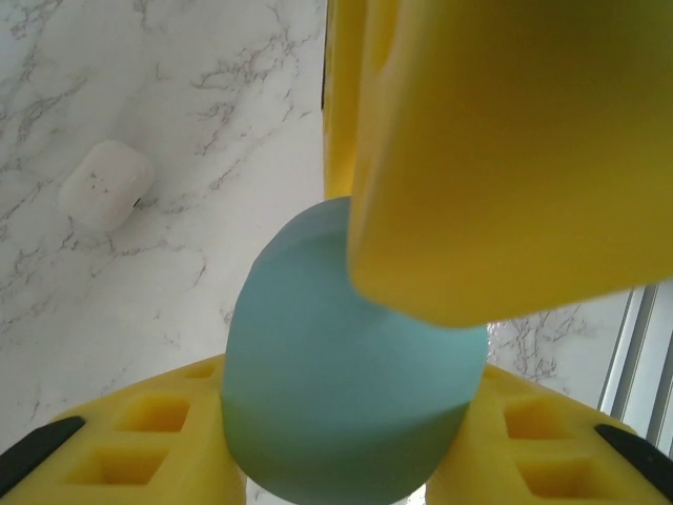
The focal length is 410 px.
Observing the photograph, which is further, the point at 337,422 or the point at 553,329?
the point at 553,329

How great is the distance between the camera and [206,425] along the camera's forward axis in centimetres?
5.9

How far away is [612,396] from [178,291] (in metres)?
0.316

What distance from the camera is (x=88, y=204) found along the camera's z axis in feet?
0.856

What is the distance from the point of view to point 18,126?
287 millimetres

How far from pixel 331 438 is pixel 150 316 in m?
0.242

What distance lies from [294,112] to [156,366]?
8.12 inches

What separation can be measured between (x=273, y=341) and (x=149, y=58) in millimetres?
323

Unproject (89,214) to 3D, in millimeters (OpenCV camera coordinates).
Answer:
(-158, -24, 263)

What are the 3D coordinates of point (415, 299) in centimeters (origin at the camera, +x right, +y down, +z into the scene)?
(0.9, 0.5, 4.5)

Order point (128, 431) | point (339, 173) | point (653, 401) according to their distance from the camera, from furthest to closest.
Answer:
point (653, 401) > point (339, 173) > point (128, 431)

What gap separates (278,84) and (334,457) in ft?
0.995

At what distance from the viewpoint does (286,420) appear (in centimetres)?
6.3

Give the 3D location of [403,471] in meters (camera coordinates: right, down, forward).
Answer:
(0.011, 0.035, 0.066)

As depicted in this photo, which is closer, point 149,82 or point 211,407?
point 211,407

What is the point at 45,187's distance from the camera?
28.0cm

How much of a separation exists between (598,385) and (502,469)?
306 millimetres

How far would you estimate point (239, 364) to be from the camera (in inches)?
2.52

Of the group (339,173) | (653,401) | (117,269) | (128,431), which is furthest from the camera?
(653,401)

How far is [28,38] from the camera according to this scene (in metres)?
0.302

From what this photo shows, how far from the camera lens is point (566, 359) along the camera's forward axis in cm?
29.6

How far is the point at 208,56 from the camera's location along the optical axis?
31.5 cm

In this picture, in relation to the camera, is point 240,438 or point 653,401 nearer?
point 240,438
